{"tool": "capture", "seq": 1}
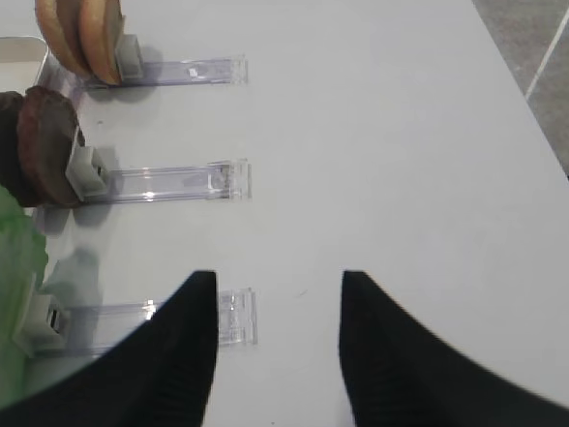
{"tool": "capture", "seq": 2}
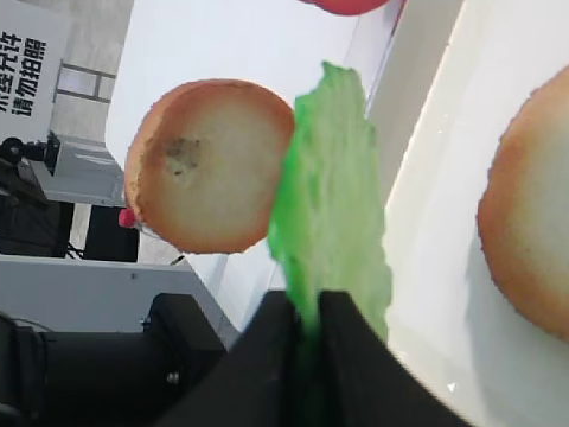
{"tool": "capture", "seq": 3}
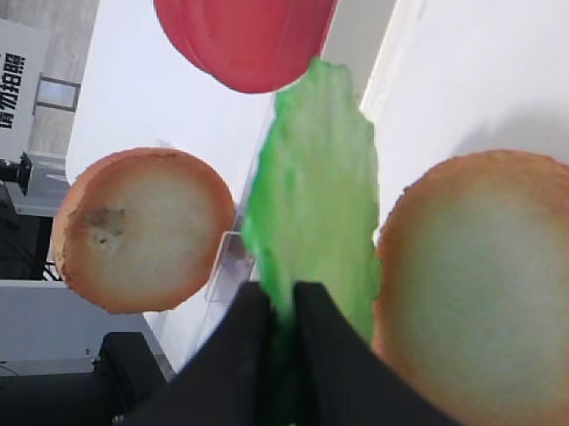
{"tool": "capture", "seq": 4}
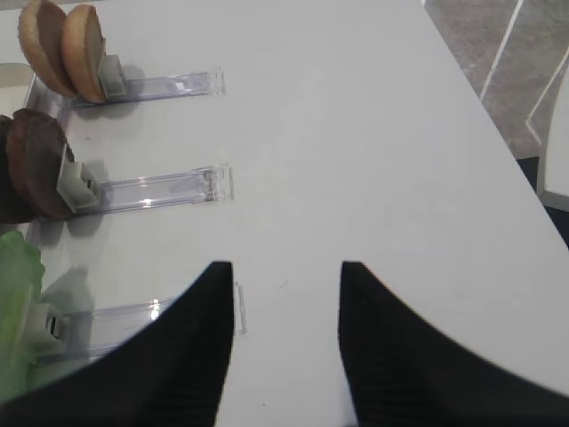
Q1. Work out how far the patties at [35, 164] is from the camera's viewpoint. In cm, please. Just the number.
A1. 32.9

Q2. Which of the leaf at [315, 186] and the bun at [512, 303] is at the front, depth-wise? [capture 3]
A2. leaf

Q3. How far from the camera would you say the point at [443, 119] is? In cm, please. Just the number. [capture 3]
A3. 22.4

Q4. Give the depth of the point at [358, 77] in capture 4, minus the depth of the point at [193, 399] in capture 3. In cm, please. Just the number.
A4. 41.9

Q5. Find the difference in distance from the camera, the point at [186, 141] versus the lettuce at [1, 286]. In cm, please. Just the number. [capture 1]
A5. 16.7

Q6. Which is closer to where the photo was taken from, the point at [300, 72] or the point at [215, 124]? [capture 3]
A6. point at [300, 72]

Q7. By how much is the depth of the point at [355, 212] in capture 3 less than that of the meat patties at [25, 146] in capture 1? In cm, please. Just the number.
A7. 17.7

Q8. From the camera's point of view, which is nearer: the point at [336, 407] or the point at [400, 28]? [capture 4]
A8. point at [336, 407]

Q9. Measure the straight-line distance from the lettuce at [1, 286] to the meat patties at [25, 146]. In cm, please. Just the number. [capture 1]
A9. 10.1

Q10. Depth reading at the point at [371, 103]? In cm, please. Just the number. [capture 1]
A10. 46.4

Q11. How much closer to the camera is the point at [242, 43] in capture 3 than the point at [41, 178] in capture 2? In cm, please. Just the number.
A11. 94.1

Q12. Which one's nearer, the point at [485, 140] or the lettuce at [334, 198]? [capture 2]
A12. lettuce at [334, 198]

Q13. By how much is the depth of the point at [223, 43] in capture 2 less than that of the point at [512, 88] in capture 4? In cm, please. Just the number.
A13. 120.9

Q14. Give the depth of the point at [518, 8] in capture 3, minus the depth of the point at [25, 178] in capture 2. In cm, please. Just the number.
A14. -94.0

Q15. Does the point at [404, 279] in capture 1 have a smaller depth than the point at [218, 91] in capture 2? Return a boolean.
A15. false

